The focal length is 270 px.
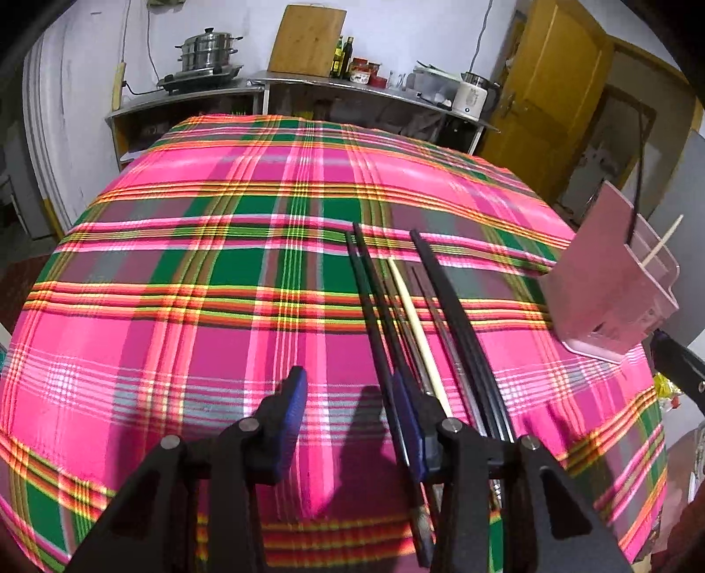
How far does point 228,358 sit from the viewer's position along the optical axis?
0.14 metres

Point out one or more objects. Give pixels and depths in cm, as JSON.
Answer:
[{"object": "chopsticks", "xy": [414, 318], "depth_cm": 17.3}, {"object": "plaid table", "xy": [198, 273], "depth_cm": 16.4}]

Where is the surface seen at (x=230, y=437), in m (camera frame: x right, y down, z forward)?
(-0.036, 0.041, 0.070)

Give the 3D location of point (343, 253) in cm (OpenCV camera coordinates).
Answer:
(-0.3, -3.7, 20.1)

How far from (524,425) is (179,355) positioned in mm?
215

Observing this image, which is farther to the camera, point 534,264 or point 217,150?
point 217,150

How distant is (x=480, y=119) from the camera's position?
3.243 feet

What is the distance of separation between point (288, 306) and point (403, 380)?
8.7 centimetres

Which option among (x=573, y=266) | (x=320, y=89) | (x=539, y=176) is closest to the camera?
(x=573, y=266)

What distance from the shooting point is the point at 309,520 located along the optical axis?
0.09 meters

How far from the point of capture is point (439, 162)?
399 mm

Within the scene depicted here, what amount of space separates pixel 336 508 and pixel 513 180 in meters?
0.64

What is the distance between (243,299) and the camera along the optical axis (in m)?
0.16

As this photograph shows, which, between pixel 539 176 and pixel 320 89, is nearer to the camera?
pixel 320 89

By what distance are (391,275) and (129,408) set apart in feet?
0.63

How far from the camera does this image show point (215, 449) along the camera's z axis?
0.06 meters

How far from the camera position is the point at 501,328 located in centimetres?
18.5

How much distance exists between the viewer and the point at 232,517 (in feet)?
0.14
